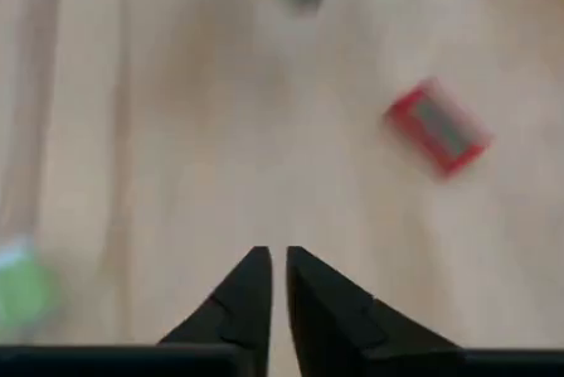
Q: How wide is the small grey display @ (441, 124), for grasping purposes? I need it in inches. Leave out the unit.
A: 2.5
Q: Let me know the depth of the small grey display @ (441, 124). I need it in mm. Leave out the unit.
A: 281
